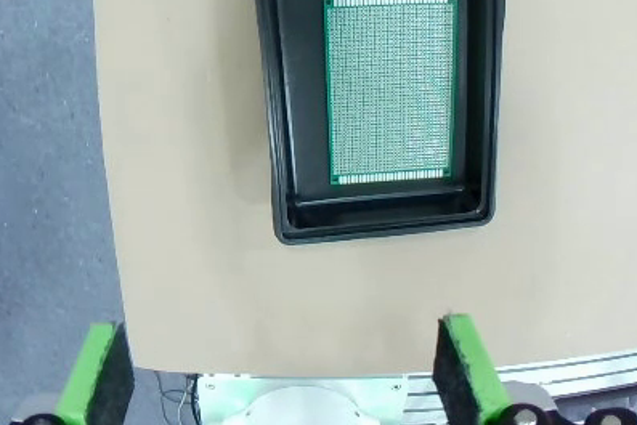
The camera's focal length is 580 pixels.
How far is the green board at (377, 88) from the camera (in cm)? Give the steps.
True size ≈ 8.1 cm
Opposite edges: (326, 90), (454, 87)
Size in pixels = sqrt((454 - 326)^2 + (90 - 87)^2) = 128 px
Depth = focal length * true size / size in pixels = 580 * 8.1 / 128 = 36.7 cm
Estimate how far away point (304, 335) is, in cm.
42.6
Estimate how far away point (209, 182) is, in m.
0.38
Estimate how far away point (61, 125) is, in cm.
131.2
